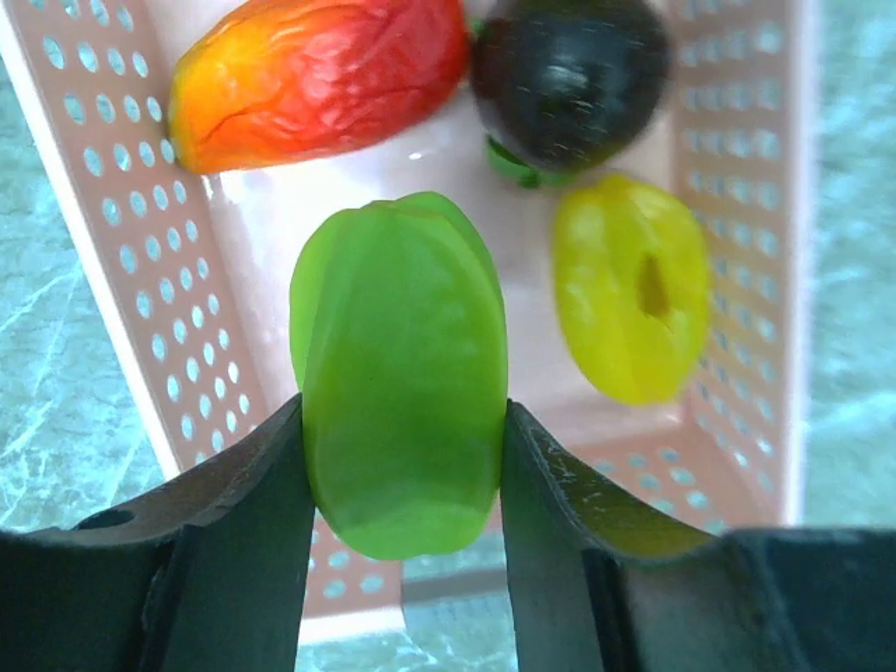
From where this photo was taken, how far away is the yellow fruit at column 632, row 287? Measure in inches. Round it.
about 8 in
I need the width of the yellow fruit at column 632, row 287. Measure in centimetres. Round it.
about 6 cm
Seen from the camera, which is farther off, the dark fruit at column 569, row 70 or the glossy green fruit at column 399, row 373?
the dark fruit
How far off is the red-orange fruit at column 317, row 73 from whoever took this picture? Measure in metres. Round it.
about 0.18 m
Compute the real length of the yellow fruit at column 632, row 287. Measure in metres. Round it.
about 0.09 m
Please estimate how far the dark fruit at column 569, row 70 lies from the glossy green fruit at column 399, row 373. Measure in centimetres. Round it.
about 12 cm
